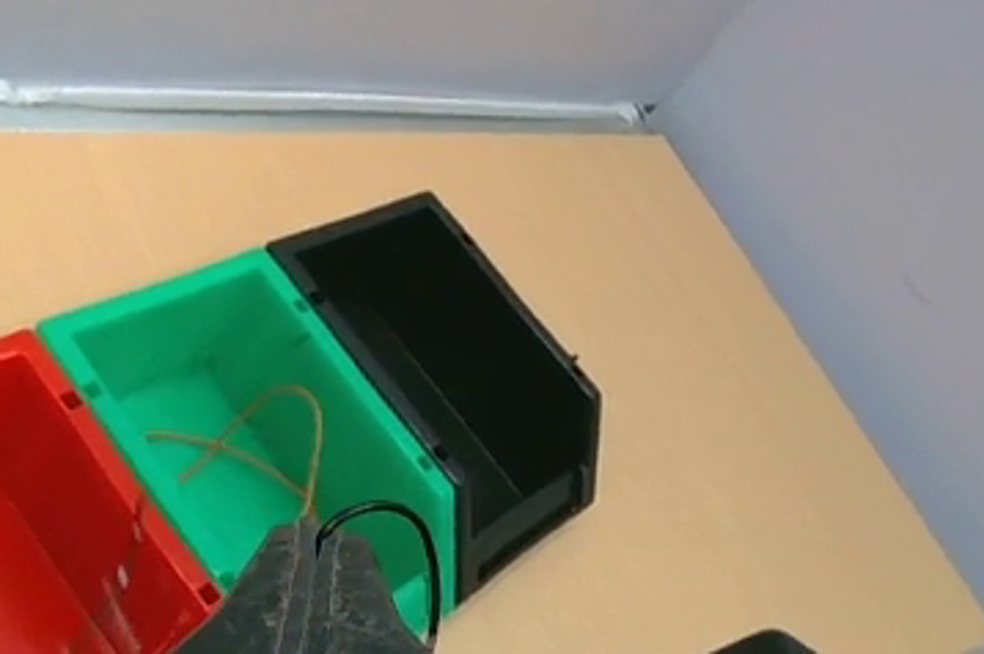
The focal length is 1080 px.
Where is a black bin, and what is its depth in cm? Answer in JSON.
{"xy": [438, 328], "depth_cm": 57.9}
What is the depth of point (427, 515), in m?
0.459
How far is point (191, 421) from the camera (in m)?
0.506
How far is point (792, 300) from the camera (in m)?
0.832
